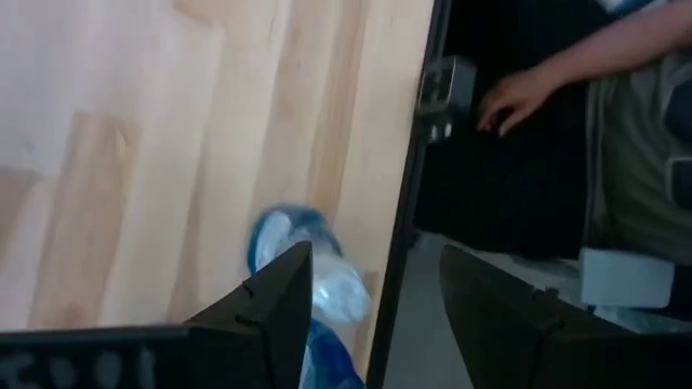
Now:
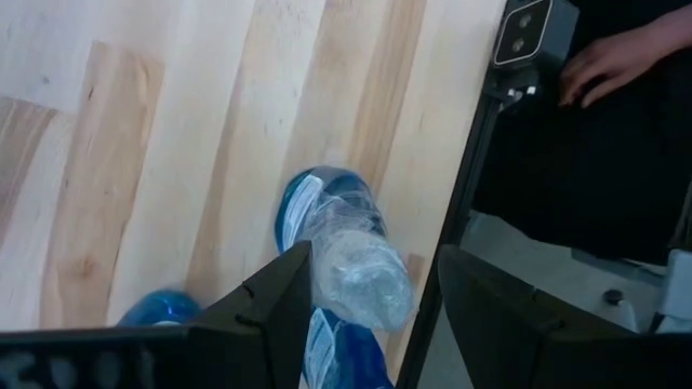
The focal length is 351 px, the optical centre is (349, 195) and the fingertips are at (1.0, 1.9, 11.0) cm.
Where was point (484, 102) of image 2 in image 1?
[415, 138]
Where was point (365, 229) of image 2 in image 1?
[328, 253]
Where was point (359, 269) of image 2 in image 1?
[327, 284]
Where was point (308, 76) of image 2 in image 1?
[267, 129]
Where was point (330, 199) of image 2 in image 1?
[296, 231]
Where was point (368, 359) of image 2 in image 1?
[339, 362]
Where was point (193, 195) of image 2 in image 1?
[171, 239]
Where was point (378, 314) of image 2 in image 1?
[346, 316]
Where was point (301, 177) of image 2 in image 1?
[267, 215]
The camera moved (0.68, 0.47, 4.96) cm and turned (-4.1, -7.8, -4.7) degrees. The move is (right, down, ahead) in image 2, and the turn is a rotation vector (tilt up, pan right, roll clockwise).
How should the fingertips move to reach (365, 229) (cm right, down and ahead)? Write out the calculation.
In image 1: (328, 253)
Lens distortion: small
Without the rotation = (328, 253) rotated by (4.1, 7.8, 4.7) degrees = (372, 228)
Shift in x = 372 - 365 = 7 px, too small to triangulate
Estimated depth ≈ 13.6 cm
Right of the camera = (x - centre x) · depth / focal length = (365 - 349) · 13.6 / 351 = 0.6 cm
Down from the camera = (y - centre y) · depth / focal length = (229 - 195) · 13.6 / 351 = 1.3 cm
From the fingertips = (right, down, depth) - fingertips = (0.6, 1.3, 13.6) - (1.0, 1.9, 11.0) = (-0.4, -0.6, 2.6) cm
Between the fingers? no
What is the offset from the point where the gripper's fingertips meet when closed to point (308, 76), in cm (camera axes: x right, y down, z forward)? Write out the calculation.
In image 1: (267, 129)
Lens distortion: small
Without the rotation = (267, 129) rotated by (4.1, 7.8, 4.7) degrees = (322, 100)
Shift in y = 100 - 76 = 24 px
Pixels from centre = 100 - 195 = -95 px
Depth = (focal length · move down - pixels from centre · move ahead) / shift = (351 · 0.47 - (-95) · 4.96) / 24 = (164.97 - (-471.2)) / 24 = 636.17 / 24 = 26.5 cm
Right of the camera = (x - centre x) · depth / focal length = (308 - 349) · 26.5 / 351 = -3.1 cm
Down from the camera = (y - centre y) · depth / focal length = (76 - 195) · 26.5 / 351 = -9.0 cm
From the fingertips = (right, down, depth) - fingertips = (-3.1, -9.0, 26.5) - (1.0, 1.9, 11.0) = (-4.1, -10.9, 15.5) cm
Between the fingers? no
